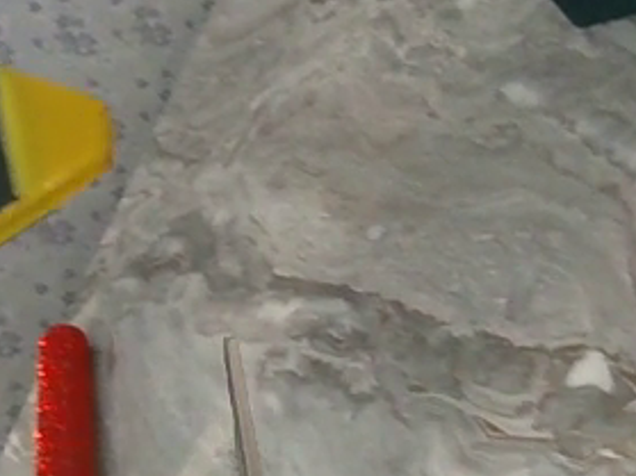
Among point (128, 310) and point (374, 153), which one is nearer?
point (374, 153)

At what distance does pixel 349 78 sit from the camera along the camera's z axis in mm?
634

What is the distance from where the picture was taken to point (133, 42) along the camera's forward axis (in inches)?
35.07

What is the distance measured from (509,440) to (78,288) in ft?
1.810

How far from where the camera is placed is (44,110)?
23.3 cm

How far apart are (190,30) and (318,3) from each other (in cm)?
24.9

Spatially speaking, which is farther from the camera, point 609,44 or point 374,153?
point 374,153

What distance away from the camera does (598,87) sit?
0.460 meters

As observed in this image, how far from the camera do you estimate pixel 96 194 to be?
86.0 cm

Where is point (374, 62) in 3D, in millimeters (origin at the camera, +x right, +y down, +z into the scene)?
(39, -122, 622)

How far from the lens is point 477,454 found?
1.322 feet

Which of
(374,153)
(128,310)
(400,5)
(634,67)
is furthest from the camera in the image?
(128,310)

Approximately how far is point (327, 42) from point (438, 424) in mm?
356

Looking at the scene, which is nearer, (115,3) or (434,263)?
(434,263)

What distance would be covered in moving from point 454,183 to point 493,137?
3.3 centimetres

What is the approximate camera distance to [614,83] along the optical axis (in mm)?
454

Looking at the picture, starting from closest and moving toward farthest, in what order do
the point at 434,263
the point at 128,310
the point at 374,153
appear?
the point at 434,263, the point at 374,153, the point at 128,310

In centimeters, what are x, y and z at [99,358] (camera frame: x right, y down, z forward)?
(-17.3, 9.5, 69.7)

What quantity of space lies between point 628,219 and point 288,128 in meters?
0.309

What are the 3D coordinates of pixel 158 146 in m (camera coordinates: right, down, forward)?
(-0.148, -0.084, 0.815)

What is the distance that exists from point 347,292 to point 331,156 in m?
0.120

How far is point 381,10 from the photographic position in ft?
2.128

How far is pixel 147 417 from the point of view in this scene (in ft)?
1.994
